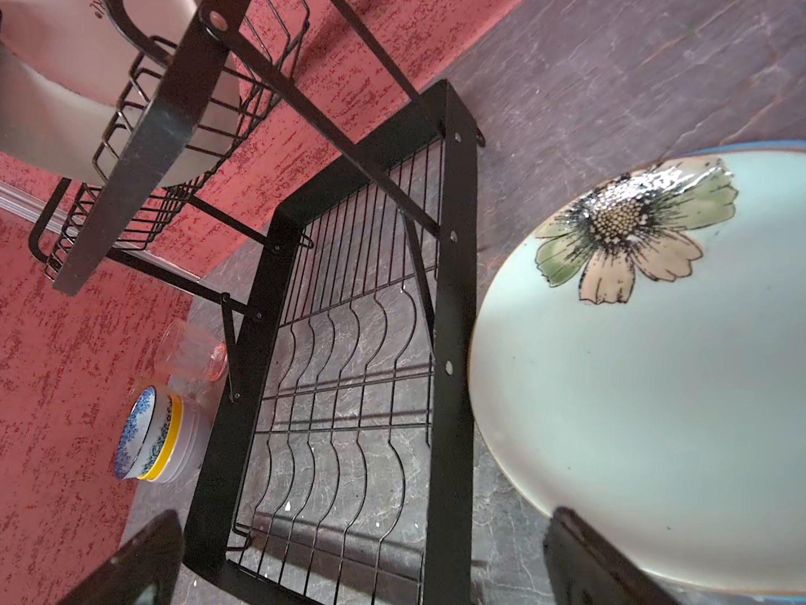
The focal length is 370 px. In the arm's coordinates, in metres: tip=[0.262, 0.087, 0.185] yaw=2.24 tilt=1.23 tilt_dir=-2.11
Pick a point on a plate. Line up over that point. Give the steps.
Plate: at (686, 408)
Spot straight below the gripper: (590, 566)
Error right in the image ≈ 0.069 m
Error up in the image ≈ 0.058 m
Image right, in the arm's axes = (cos(yaw), sin(yaw)) = (cos(2.24), sin(2.24)) = (-0.620, 0.784)
Image up, in the arm's axes = (-sin(yaw), cos(yaw)) = (-0.784, -0.620)
Move = error right × image right + error up × image up = 0.069 × (-0.620, 0.784) + 0.058 × (-0.784, -0.620) = (-0.088, 0.018) m
Target = tip + move = (0.262, 0.087) + (-0.088, 0.018) = (0.174, 0.105) m
Distance to move = √((-0.088)² + 0.018²) = 0.090 m
Lined up before the move (within 0.02 m)? 0.090 ≥ 0.02, so no
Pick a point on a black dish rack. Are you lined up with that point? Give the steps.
Black dish rack: at (344, 401)
Spot straight below the gripper: (590, 566)
Error right in the image ≈ -0.166 m
Error up in the image ≈ 0.133 m
Image right, in the arm's axes = (cos(yaw), sin(yaw)) = (cos(2.24), sin(2.24)) = (-0.620, 0.784)
Image up, in the arm's axes = (-sin(yaw), cos(yaw)) = (-0.784, -0.620)
Move = error right × image right + error up × image up = -0.166 × (-0.620, 0.784) + 0.133 × (-0.784, -0.620) = (-0.001, -0.213) m
Target = tip + move = (0.262, 0.087) + (-0.001, -0.213) = (0.261, -0.126) m
Distance to move = √((-0.001)² + (-0.213)²) = 0.213 m
Lined up (within 0.02 m)? 0.213 ≥ 0.02, so no
